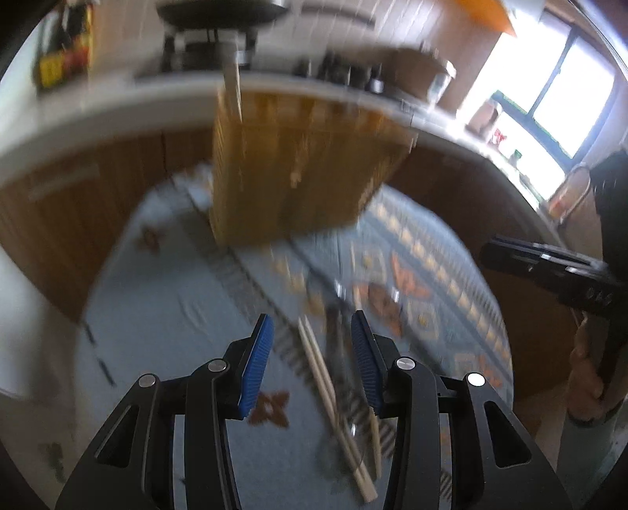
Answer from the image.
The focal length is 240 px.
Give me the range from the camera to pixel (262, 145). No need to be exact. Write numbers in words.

one hundred fifty-two millimetres

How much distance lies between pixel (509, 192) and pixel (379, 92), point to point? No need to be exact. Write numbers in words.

six hundred nineteen millimetres

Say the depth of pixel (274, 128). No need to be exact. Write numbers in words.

one hundred forty-three millimetres

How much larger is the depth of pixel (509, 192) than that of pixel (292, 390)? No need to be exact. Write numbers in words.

four hundred eighty-six millimetres

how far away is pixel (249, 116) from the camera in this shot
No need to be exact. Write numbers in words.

one hundred twenty-eight millimetres

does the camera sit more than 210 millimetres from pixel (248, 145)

nope

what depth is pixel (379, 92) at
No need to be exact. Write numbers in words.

five hundred thirteen millimetres

